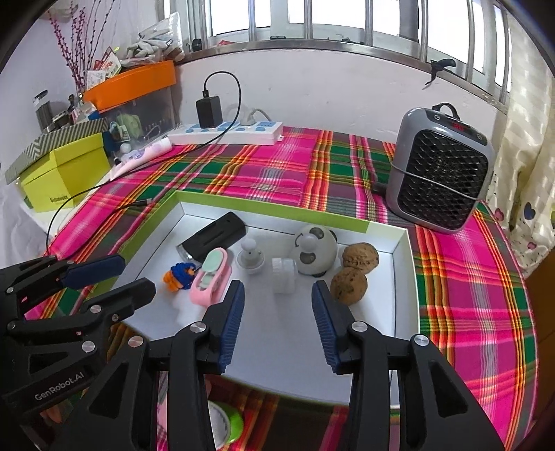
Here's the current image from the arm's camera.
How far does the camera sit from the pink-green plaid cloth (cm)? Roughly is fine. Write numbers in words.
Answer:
Thirty-one centimetres.
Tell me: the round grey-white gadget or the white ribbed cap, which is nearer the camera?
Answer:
The white ribbed cap.
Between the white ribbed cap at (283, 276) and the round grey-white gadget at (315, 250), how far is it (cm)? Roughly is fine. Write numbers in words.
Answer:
Four centimetres.
